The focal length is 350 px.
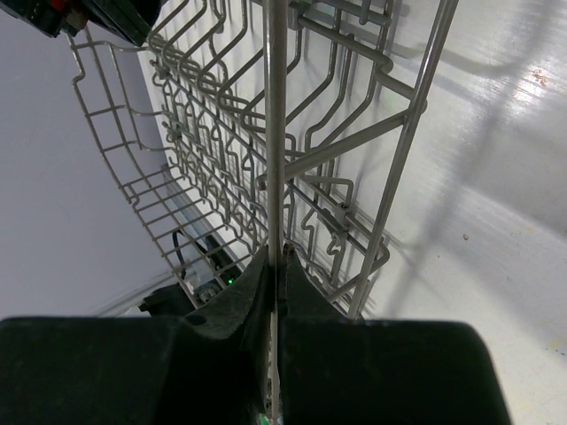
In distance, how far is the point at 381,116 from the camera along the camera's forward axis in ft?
0.562

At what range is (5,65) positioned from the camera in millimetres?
448

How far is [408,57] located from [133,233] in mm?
698

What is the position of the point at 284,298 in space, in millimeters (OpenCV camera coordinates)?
(-1, 23, 89)

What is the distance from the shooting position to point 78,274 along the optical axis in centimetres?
69.5

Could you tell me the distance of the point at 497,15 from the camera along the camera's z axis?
11.3 cm

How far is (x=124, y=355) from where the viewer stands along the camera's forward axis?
0.031 meters

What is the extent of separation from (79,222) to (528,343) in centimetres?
69.0

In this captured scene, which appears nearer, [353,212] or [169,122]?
[353,212]

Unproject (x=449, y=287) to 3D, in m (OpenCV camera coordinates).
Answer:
(0.085, 0.041, 0.184)

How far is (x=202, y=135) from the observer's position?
1.300ft

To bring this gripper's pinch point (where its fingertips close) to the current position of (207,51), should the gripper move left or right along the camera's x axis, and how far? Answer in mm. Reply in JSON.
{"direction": "left", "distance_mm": 66}

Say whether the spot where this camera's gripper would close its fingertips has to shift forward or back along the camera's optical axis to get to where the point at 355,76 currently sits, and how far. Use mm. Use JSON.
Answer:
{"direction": "forward", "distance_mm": 25}

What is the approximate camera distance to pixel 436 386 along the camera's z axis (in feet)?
0.095

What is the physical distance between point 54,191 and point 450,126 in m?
0.632

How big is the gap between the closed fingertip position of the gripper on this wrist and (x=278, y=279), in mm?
43

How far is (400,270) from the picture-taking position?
212 mm

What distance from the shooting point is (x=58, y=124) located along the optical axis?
20.52 inches

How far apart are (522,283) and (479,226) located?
30mm

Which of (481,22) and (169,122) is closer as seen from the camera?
(481,22)

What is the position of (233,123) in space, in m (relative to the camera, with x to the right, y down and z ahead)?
(-0.051, -0.078, 0.310)

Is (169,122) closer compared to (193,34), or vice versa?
(193,34)

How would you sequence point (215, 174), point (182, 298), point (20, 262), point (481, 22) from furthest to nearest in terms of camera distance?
1. point (20, 262)
2. point (182, 298)
3. point (215, 174)
4. point (481, 22)

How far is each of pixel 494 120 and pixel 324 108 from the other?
0.322 feet

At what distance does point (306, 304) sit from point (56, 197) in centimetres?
64.2

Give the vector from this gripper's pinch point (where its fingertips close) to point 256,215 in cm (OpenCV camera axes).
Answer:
(-3.0, -1.3, 21.4)

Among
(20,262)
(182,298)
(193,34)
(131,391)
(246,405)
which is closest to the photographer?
(131,391)
